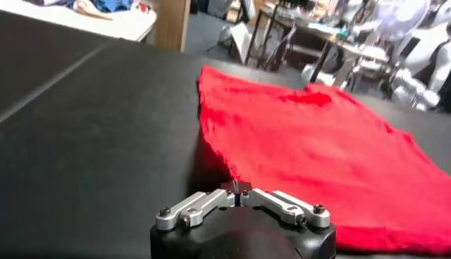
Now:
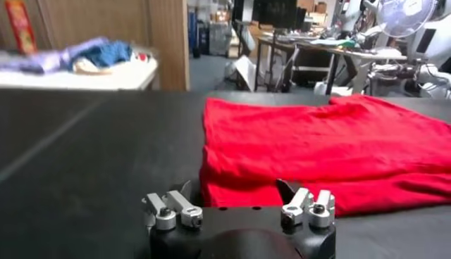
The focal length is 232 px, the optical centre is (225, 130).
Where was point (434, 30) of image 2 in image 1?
[418, 40]
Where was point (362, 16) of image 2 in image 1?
[363, 9]
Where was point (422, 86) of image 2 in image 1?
[394, 90]
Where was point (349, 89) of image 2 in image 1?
[333, 79]
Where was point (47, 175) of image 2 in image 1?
[67, 104]
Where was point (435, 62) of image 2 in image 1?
[412, 69]
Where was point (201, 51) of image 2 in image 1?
[200, 8]
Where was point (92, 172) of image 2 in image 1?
[103, 108]
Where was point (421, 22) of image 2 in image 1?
[411, 28]
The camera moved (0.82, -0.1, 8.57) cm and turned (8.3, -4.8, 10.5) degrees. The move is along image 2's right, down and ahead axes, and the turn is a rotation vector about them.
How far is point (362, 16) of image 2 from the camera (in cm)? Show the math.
In image 1: (363, 9)
Lens distortion: small
Without the rotation = (363, 9) rotated by (-8.3, 4.8, -10.5) degrees = (358, 20)
Shift in x = 358 - 362 = -4 px, too small to triangulate
Depth ~ 244.5 cm
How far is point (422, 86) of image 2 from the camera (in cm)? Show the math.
In image 1: (394, 90)
Lens distortion: small
Without the rotation = (394, 90) rotated by (-8.3, 4.8, -10.5) degrees = (413, 89)
Shift in x = 413 - 422 = -9 px, too small to triangulate
Depth ~ 164.0 cm
